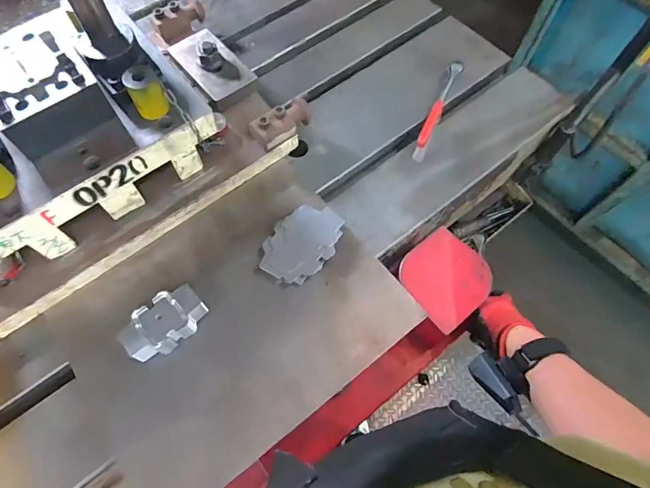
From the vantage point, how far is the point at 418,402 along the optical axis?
58.53 inches

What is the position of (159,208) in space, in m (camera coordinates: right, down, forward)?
(-0.247, -0.053, 0.605)

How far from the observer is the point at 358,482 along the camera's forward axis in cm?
30.5

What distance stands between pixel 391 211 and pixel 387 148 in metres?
0.118

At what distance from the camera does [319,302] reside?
23.02 inches

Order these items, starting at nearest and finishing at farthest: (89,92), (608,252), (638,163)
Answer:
(89,92), (638,163), (608,252)

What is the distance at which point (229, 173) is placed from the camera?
64.4 cm

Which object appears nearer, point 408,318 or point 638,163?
point 408,318

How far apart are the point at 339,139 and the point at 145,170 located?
1.067ft

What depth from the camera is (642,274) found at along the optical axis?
7.174 feet

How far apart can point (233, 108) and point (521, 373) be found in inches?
23.12

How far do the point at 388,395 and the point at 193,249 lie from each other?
377 mm

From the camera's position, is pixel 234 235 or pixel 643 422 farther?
pixel 234 235

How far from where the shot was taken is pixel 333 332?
0.574 metres

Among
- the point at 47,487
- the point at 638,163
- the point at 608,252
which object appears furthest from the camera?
the point at 608,252

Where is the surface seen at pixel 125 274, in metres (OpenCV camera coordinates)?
(-0.289, 0.044, 0.584)

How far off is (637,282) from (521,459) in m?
2.427

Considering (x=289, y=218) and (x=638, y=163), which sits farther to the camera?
(x=638, y=163)

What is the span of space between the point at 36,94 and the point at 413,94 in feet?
1.872

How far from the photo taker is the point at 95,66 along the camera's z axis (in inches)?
21.46

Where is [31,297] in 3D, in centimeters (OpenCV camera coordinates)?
(-41.7, 7.6, 56.8)

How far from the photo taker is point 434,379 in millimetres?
1493

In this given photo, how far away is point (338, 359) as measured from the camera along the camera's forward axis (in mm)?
563
